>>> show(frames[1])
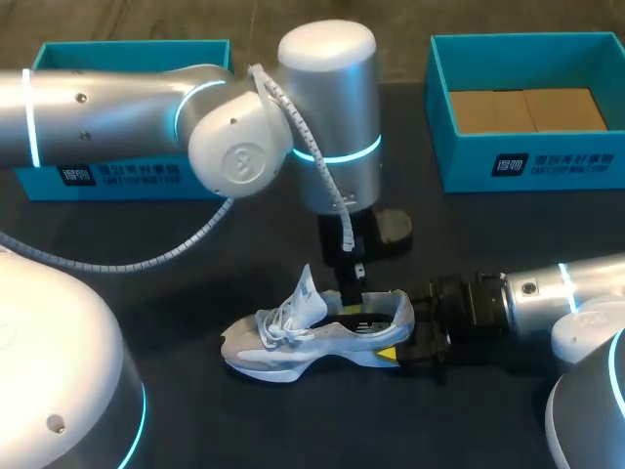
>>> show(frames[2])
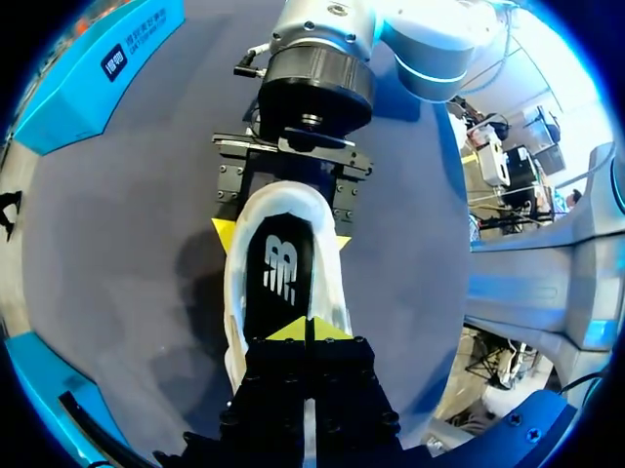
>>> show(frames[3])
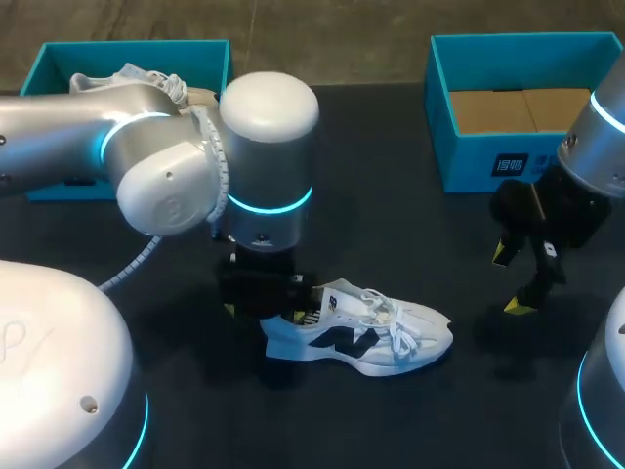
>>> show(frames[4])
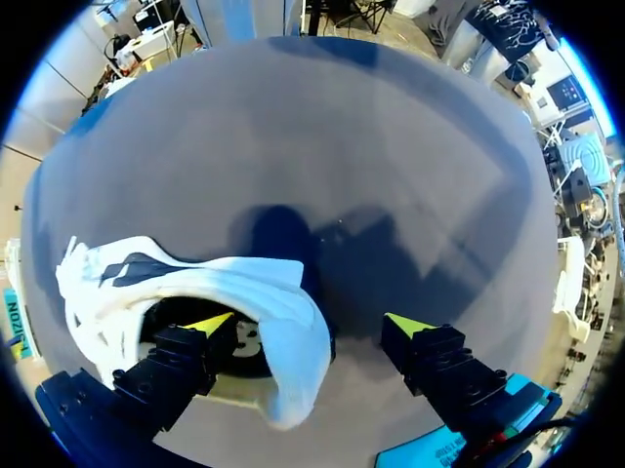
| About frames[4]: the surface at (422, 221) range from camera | 19 cm |
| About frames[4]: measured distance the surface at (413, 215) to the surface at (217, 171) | 19 cm |
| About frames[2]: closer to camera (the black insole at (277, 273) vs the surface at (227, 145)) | The surface at (227, 145) |
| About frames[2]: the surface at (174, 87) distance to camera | 19 cm |
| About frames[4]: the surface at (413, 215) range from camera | 19 cm |
